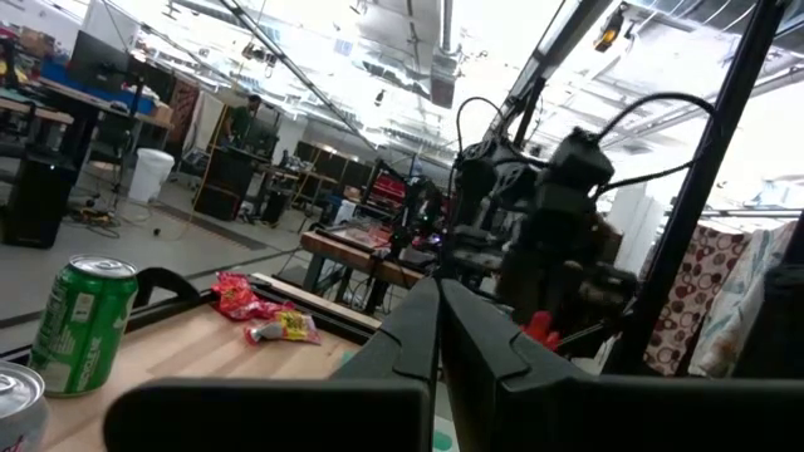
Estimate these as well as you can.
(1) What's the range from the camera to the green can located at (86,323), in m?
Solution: It's 0.361 m away.
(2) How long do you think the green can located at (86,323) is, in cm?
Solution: Around 13.0 cm, longest side.
